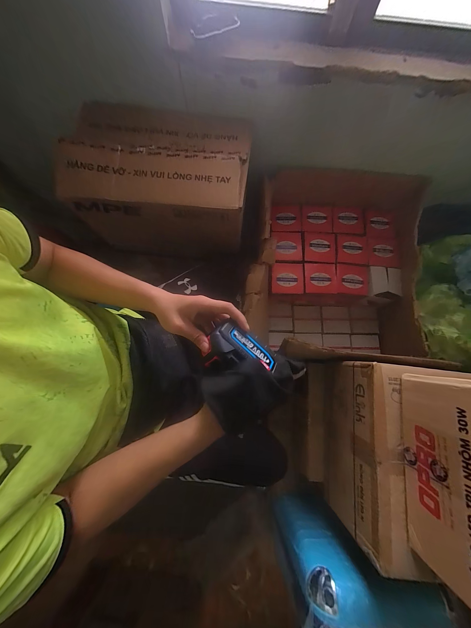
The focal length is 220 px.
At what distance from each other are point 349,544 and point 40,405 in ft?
2.700

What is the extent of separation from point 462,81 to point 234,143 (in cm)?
54.1

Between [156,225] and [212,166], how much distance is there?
23.0 centimetres

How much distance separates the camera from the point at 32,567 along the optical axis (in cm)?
22.3

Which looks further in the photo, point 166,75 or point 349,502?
point 166,75

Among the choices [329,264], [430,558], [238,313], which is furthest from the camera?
[329,264]

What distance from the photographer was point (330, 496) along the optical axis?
0.567 m

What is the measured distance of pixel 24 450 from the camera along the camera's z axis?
20.8 centimetres

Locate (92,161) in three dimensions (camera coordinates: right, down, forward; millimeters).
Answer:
(-362, -388, 551)

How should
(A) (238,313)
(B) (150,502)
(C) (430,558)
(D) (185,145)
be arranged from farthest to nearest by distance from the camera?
(B) (150,502) > (D) (185,145) > (C) (430,558) > (A) (238,313)

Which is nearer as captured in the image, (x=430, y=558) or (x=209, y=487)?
(x=430, y=558)

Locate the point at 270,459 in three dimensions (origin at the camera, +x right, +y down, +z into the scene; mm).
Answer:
(90, 375, 560)

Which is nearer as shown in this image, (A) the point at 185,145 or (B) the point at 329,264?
(A) the point at 185,145

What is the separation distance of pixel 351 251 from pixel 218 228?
1.779 ft

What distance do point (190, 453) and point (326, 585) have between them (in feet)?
1.773

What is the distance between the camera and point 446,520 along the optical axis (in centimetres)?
35.3

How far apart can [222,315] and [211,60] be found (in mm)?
636

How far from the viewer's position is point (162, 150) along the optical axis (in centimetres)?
56.4

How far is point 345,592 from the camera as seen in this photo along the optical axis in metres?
0.468

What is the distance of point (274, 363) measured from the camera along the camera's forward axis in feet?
1.051

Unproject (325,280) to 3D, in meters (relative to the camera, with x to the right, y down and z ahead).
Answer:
(0.337, -0.125, 0.814)

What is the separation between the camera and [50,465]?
23.1 centimetres

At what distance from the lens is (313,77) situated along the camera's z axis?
20.44 inches
